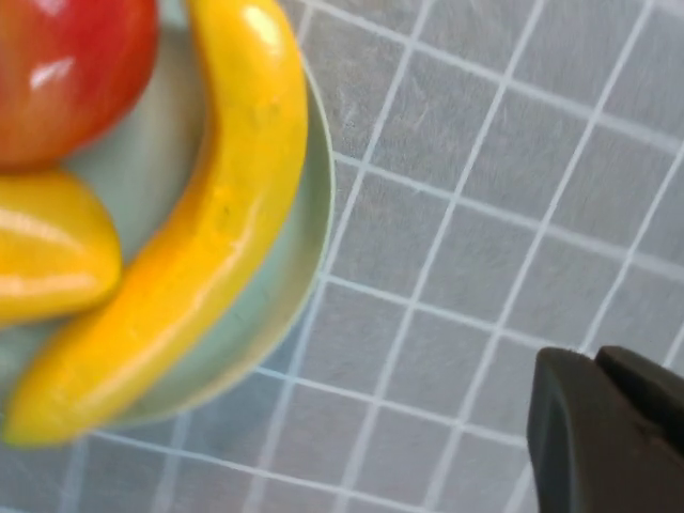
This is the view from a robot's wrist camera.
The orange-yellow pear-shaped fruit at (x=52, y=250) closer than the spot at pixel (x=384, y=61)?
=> Yes.
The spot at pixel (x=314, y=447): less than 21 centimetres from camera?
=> No.
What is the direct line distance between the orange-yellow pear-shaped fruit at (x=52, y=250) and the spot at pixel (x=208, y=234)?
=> 5.5 centimetres.
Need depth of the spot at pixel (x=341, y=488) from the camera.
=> 32.1 centimetres.
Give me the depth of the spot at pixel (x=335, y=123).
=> 27.0 centimetres.
